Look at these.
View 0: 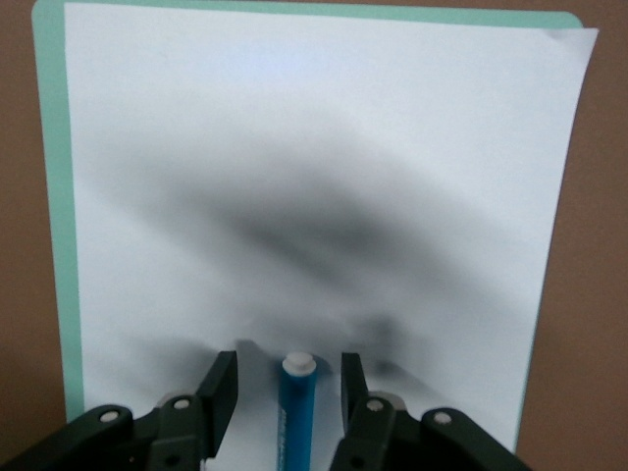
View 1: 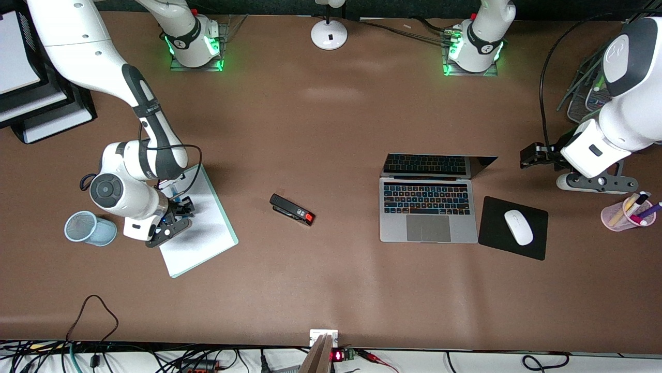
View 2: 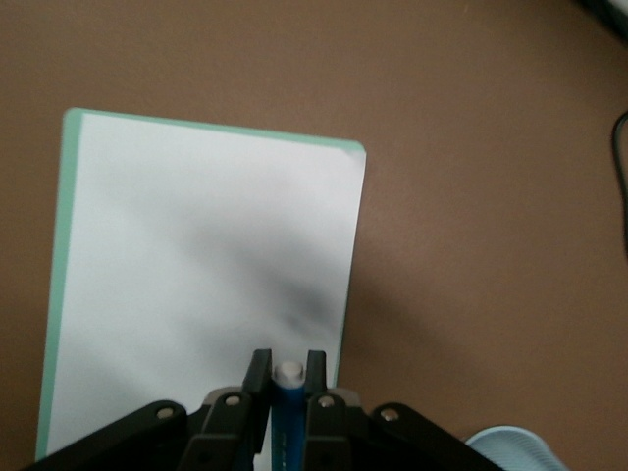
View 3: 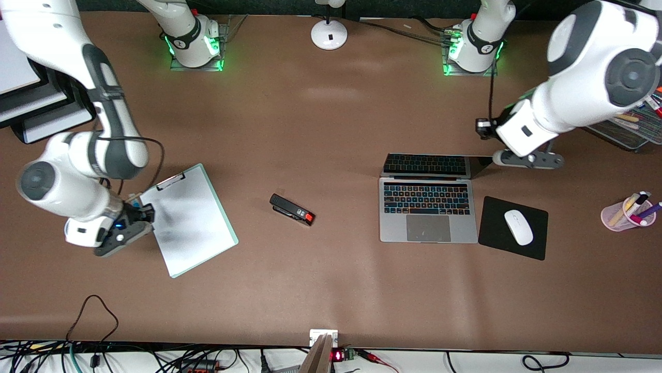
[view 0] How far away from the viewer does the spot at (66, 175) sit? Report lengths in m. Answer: ~0.167 m
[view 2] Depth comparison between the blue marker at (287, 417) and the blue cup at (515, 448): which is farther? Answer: The blue cup
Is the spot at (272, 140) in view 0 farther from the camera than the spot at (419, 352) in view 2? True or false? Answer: False
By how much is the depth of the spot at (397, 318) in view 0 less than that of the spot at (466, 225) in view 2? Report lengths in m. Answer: 0.109 m
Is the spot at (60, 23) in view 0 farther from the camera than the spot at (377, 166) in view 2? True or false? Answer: False
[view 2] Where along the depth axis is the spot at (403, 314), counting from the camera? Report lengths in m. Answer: ~0.284 m
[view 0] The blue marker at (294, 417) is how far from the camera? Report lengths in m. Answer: ~0.170 m
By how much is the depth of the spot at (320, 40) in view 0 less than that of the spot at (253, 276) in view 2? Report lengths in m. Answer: 0.128 m
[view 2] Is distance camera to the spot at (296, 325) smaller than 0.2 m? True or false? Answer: False
